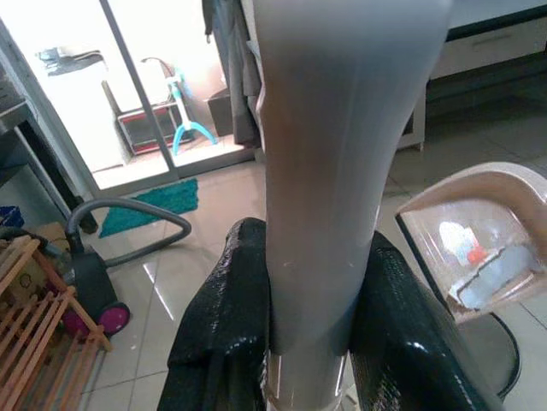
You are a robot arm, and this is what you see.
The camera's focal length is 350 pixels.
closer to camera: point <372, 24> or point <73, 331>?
Point <372, 24>
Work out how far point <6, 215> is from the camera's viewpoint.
About 110.7 centimeters
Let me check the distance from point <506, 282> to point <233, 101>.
About 131.7 centimeters
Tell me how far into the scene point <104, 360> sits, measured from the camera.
About 102.9 centimeters
